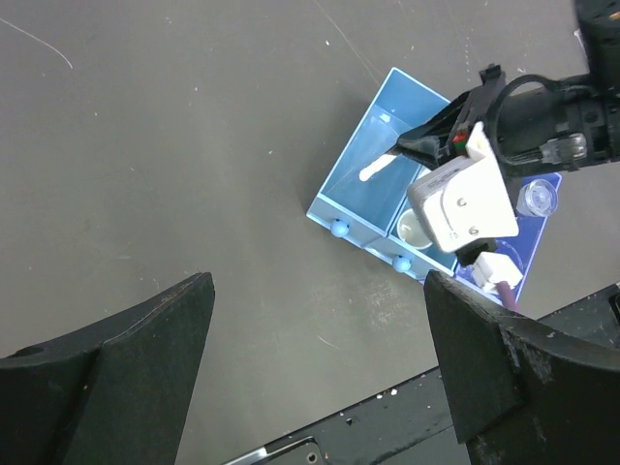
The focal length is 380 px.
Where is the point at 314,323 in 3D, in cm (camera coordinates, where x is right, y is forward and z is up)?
(-0.1, 40.0, -9.5)

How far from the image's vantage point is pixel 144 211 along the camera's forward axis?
38.1cm

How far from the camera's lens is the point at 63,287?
355 mm

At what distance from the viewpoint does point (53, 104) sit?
0.378 metres

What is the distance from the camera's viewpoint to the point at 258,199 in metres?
0.408

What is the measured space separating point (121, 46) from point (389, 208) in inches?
13.17

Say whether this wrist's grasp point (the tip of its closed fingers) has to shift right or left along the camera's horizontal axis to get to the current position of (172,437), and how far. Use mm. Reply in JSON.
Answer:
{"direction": "left", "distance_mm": 42}

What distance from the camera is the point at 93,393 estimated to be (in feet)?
0.235

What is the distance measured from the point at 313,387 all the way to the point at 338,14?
43.9 cm

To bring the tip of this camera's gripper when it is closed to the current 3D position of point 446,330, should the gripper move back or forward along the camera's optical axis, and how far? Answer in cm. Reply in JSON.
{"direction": "back", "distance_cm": 2.6}

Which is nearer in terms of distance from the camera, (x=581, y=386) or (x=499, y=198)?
(x=581, y=386)

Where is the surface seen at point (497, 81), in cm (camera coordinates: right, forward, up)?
(12.7, 26.1, 10.5)

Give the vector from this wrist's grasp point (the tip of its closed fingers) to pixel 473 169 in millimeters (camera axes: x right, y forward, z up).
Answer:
(82, 48, 53)

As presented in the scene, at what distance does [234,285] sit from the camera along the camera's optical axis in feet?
1.276

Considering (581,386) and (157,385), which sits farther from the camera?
(157,385)

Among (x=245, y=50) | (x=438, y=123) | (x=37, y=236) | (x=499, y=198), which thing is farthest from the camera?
(x=245, y=50)

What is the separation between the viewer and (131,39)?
0.406m

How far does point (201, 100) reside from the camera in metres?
0.412

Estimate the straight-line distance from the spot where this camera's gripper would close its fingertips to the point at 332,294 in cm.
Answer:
26.5

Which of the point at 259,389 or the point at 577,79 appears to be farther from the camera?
the point at 259,389

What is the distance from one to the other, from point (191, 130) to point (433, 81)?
306 millimetres

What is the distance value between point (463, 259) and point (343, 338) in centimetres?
22.1

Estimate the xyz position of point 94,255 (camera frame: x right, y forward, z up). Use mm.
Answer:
(-214, 365, -21)

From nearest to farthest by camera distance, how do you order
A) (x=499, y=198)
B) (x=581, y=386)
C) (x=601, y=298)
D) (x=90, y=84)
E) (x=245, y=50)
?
(x=581, y=386)
(x=499, y=198)
(x=90, y=84)
(x=245, y=50)
(x=601, y=298)

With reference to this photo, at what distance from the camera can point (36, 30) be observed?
0.386m

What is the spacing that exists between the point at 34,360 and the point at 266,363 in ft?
1.110

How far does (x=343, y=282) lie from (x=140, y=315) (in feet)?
1.070
